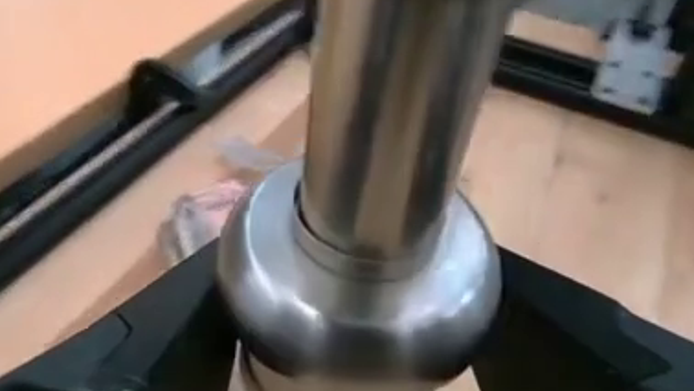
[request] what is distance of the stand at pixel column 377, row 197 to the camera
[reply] About 66mm from the camera.
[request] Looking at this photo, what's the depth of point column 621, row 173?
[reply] Depth: 526mm.
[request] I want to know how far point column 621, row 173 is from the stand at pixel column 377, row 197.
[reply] roughly 515mm
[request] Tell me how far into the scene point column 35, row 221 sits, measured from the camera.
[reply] 403mm, roughly.
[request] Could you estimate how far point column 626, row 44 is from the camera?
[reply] Point column 626, row 44 sits about 540mm away.
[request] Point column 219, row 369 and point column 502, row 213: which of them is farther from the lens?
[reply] Looks like point column 502, row 213.
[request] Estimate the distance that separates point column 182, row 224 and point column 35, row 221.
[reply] Around 103mm, point to point.
